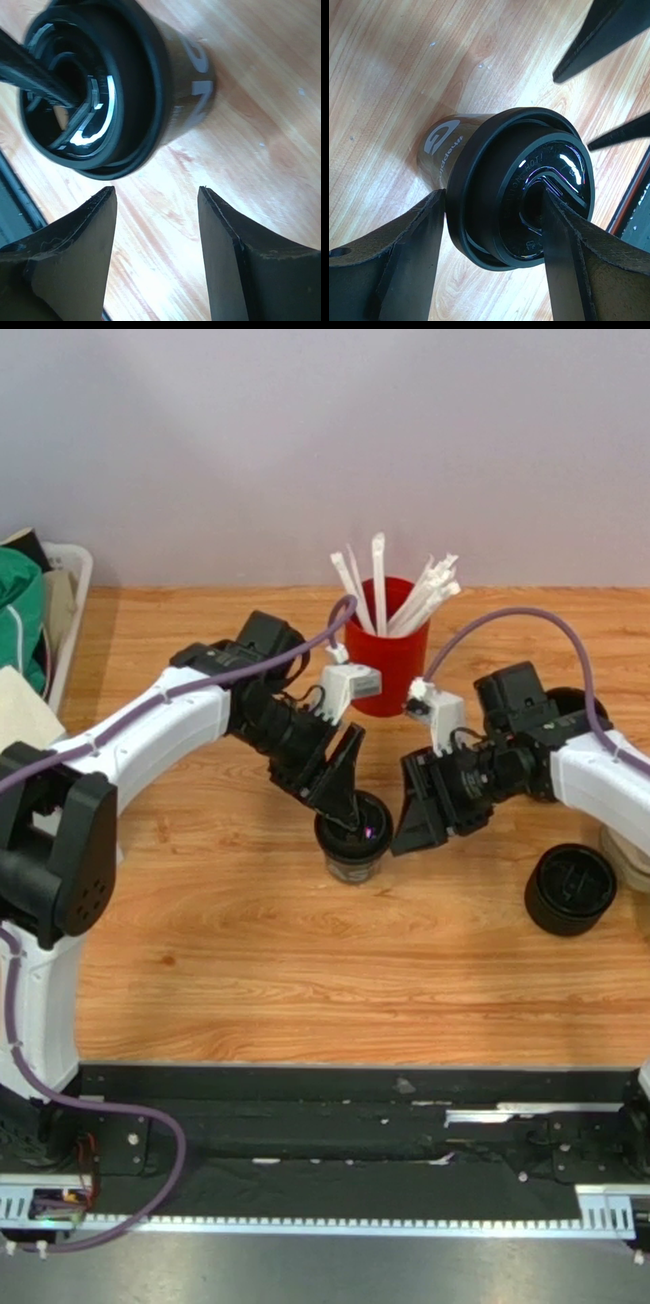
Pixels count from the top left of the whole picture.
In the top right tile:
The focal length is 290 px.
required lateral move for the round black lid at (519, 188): right
